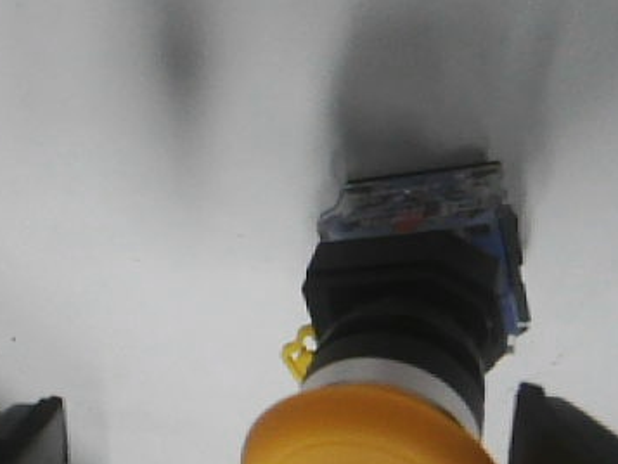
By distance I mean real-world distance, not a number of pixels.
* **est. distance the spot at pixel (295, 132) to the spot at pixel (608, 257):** 69 millimeters
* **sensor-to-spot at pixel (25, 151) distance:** 185 millimeters
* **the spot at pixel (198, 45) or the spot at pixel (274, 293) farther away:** the spot at pixel (274, 293)
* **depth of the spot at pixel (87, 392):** 220 millimeters
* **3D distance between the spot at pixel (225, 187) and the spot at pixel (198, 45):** 31 millimeters
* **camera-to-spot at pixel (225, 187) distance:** 181 millimeters
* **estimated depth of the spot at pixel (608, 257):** 176 millimeters
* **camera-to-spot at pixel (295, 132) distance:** 172 millimeters
